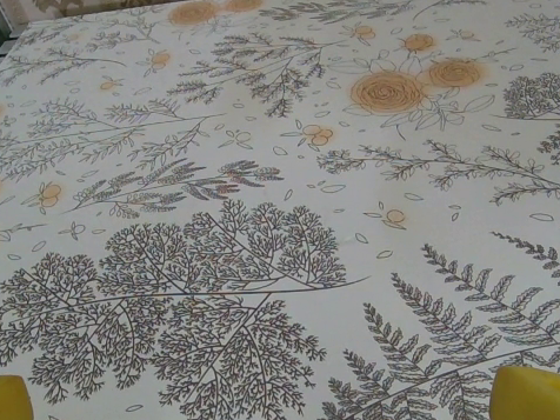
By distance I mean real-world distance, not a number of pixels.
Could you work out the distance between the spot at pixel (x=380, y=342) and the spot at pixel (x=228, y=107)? 16.5 centimeters.
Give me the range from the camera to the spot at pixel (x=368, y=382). 15.7 centimeters.
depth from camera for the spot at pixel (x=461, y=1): 32.8 centimeters.
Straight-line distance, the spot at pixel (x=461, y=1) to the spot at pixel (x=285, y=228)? 23.0 centimeters.
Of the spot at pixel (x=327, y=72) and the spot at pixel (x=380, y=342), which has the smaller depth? The spot at pixel (x=380, y=342).
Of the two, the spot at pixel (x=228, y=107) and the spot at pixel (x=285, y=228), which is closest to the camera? The spot at pixel (x=285, y=228).
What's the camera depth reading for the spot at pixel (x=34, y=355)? 17.4 centimeters.
